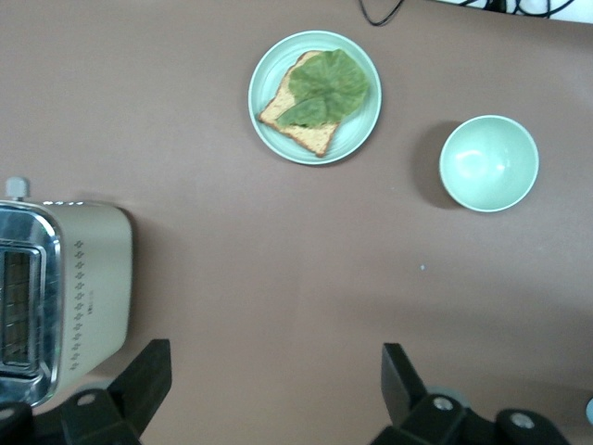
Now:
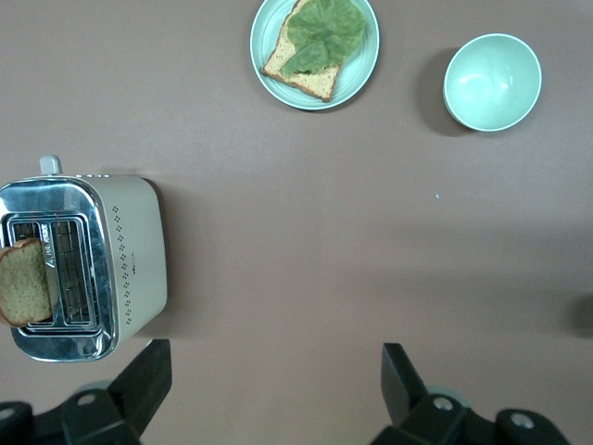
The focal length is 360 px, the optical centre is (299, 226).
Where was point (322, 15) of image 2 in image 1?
[326, 71]
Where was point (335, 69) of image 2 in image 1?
[333, 127]
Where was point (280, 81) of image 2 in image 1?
[275, 129]
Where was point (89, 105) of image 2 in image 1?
[75, 125]
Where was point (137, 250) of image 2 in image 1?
[98, 288]
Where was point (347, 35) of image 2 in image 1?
[349, 95]
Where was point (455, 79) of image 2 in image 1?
[452, 153]
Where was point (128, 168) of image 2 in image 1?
[106, 195]
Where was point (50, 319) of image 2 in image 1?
out of view
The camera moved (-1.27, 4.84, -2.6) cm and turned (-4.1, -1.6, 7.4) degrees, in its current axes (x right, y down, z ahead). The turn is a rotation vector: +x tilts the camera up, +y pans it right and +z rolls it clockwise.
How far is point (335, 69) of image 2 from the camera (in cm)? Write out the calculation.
Same point in image 1: (333, 127)
Lens distortion: small
Corrected for the turn = (333, 127) rotated by (4.1, 1.6, -7.4) degrees = (329, 94)
Disparity in y = 94 - 69 = 25 px
Pixels from centre = 94 - 226 = -132 px
Depth = (focal length · move down - pixels from centre · move ahead) / disparity = (360 · 4.84 - (-132) · (-2.6)) / 25 = (1742.4 - 343.2) / 25 = 1399.2 / 25 = 56.0 cm
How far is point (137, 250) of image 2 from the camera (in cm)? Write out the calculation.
Same point in image 1: (98, 288)
Lens distortion: small
Corrected for the turn = (98, 288) rotated by (4.1, 1.6, -7.4) degrees = (121, 285)
Disparity in y = 285 - 250 = 35 px
Pixels from centre = 285 - 226 = 59 px
Depth = (focal length · move down - pixels from centre · move ahead) / disparity = (360 · 4.84 - 59 · (-2.6)) / 35 = (1742.4 - (-153.4)) / 35 = 1895.8 / 35 = 54.2 cm
